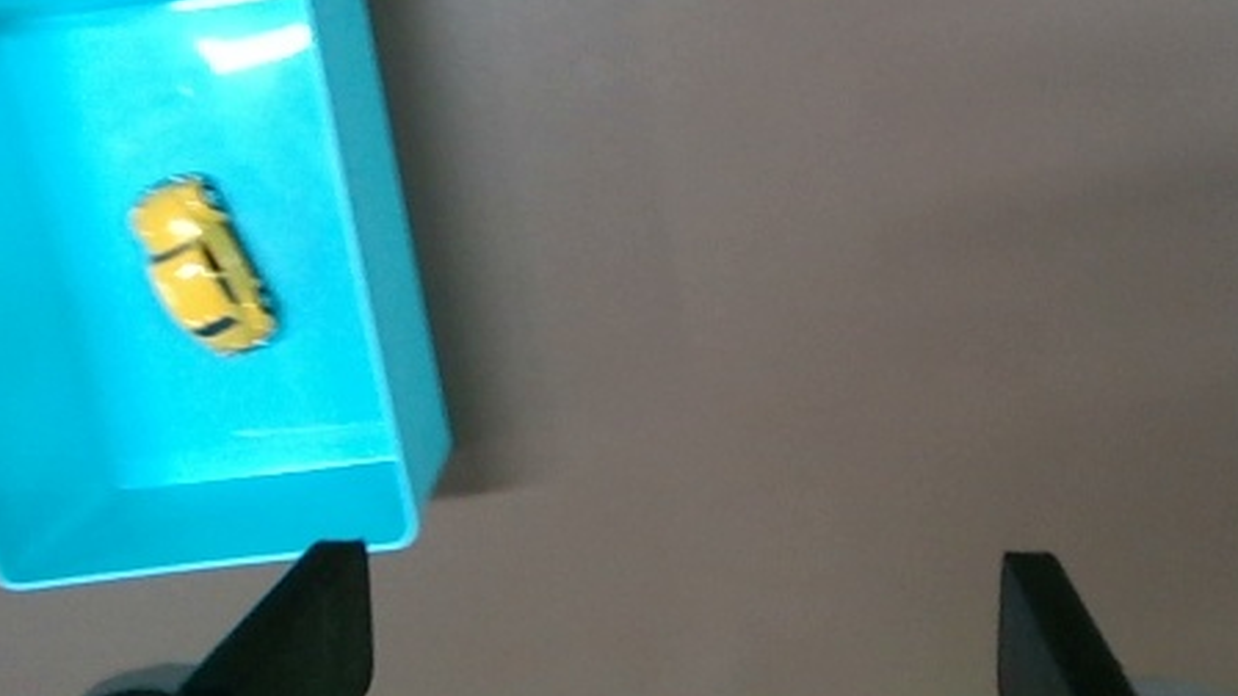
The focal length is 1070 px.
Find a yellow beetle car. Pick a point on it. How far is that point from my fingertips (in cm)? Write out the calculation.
Where the fingertips would meet: at (687, 612), depth: about 16.4 cm
Yellow beetle car: at (208, 285), depth: about 62.8 cm
Forward = object depth - fingertip depth = 62.8 - 16.4 = 46.4 cm
Right of the fingertips: about -31.2 cm
Down from the fingertips: about -1.6 cm
Total distance = sqrt(forward^2 + right^2 + down^2) = sqrt(46.4^2 + (-31.2)^2 + (-1.6)^2) = 55.9 cm
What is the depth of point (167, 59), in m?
0.63
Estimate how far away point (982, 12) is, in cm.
62.2
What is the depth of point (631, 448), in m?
0.67
